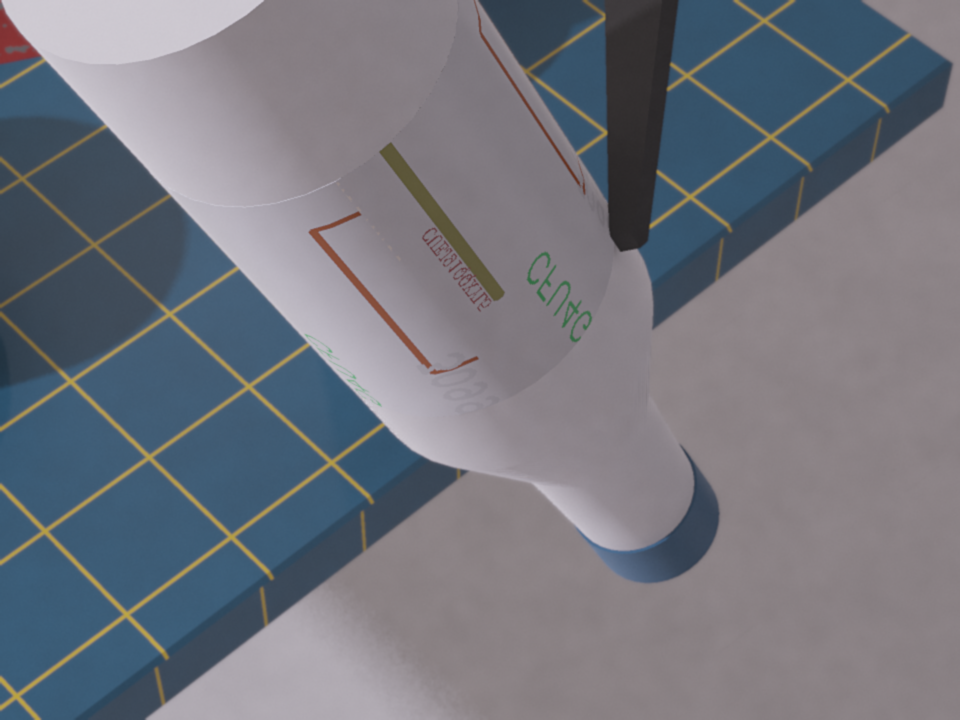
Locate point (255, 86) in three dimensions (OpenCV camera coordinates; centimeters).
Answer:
(-3.3, -4.0, 34.5)

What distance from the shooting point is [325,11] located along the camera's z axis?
342 millimetres

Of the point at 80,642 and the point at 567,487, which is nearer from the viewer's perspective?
the point at 567,487

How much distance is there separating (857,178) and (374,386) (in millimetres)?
1491

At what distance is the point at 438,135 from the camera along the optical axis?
1.224 ft

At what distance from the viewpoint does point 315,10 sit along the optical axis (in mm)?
341

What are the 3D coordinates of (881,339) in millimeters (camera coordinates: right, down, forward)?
(302, -15, 1777)

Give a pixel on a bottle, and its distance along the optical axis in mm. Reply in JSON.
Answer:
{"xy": [409, 235], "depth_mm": 383}

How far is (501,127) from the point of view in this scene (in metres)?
0.388

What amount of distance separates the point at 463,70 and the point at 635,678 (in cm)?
125.8

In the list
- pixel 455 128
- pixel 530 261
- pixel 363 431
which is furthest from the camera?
pixel 363 431

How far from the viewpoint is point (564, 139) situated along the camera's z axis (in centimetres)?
42.1

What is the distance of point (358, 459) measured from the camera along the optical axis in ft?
2.716

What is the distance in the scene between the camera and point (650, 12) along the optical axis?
1.481 feet

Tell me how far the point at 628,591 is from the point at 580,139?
0.766 meters

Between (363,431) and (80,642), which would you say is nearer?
(80,642)

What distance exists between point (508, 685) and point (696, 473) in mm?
1095

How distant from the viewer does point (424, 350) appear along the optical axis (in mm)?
410
